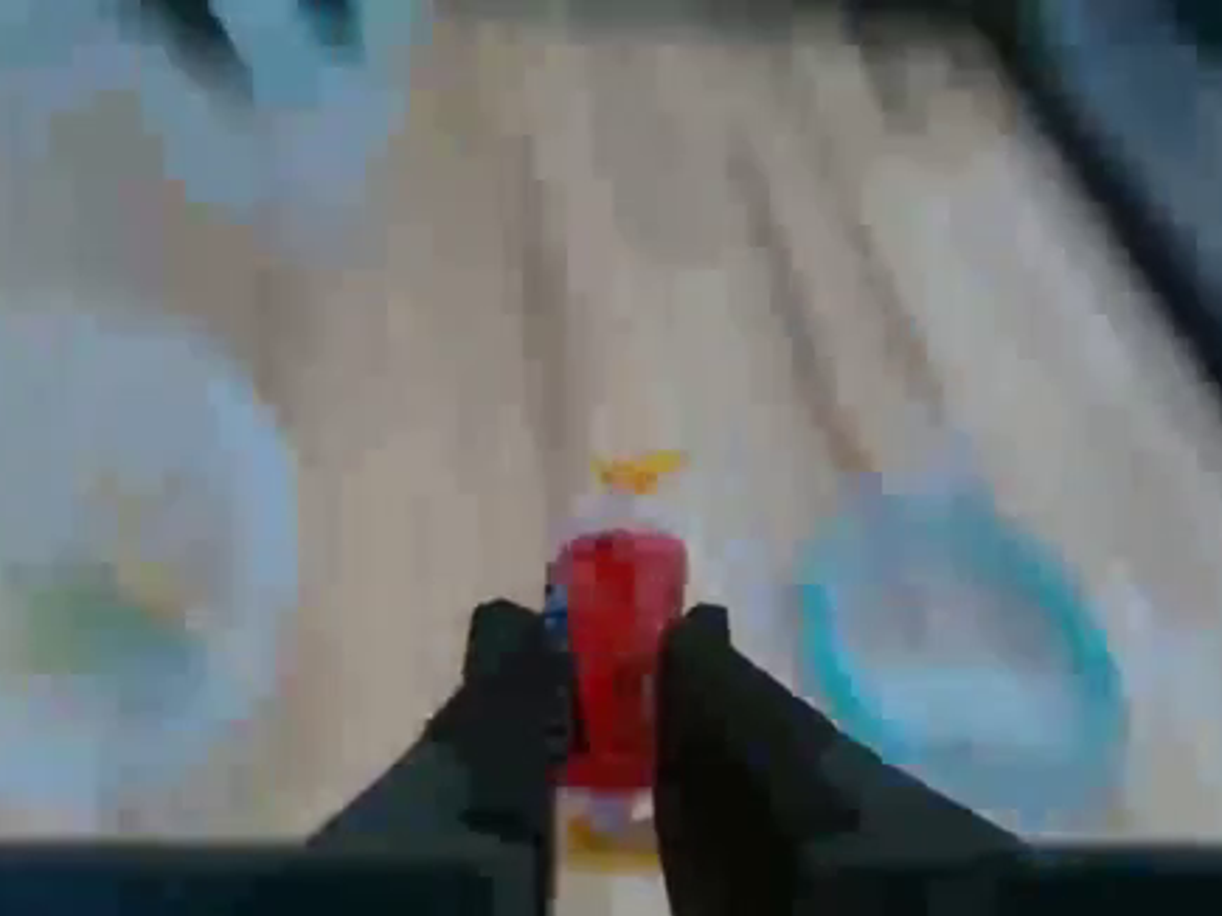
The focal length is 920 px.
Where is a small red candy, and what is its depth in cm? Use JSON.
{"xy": [613, 625], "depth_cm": 10.1}
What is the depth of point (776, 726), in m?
0.075
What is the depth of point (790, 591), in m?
0.308
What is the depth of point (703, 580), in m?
0.307
